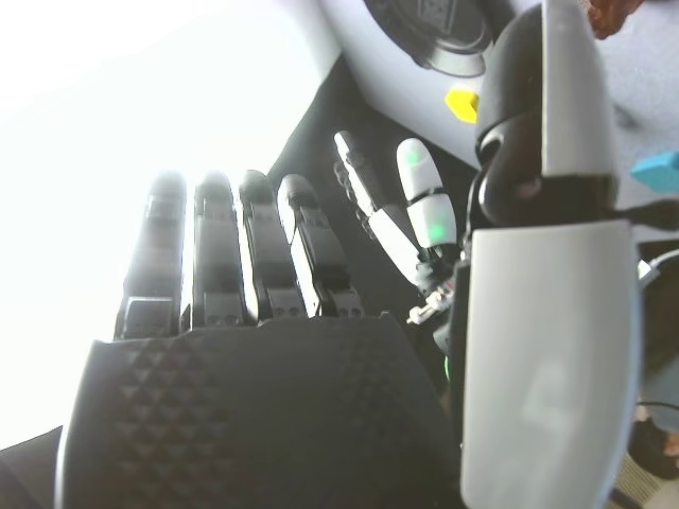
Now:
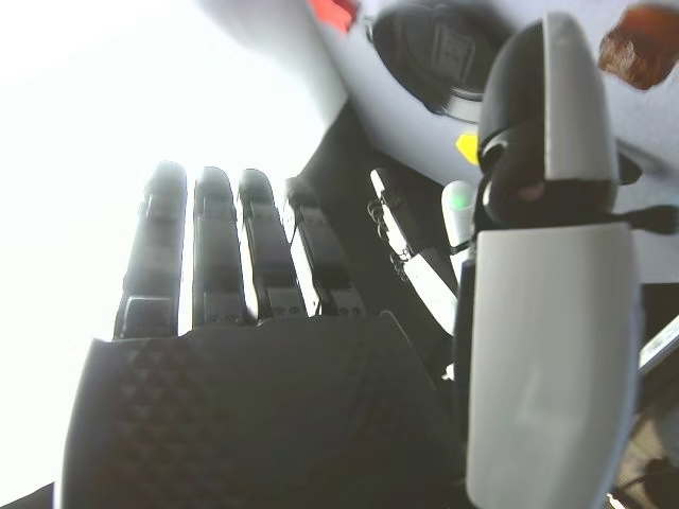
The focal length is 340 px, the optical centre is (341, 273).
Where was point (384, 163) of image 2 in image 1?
[377, 121]
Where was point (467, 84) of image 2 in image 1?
[451, 35]
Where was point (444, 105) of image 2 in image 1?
[430, 58]
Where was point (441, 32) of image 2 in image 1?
out of view
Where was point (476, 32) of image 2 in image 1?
out of view
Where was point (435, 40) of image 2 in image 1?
out of view
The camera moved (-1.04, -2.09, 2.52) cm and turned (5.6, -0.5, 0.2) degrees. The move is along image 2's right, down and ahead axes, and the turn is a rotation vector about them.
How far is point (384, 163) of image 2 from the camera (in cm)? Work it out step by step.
Same point in image 1: (377, 121)
Lens distortion: small
With the camera's turn undone = (377, 121) rotated by (-5.6, 0.5, -0.2) degrees = (378, 159)
Shift in x = 378 - 384 = -6 px, too small to triangulate
Depth ~ 77.9 cm
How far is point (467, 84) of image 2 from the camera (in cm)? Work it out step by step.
Same point in image 1: (451, 35)
Lens distortion: too large to triangulate
Depth ~ 32.4 cm
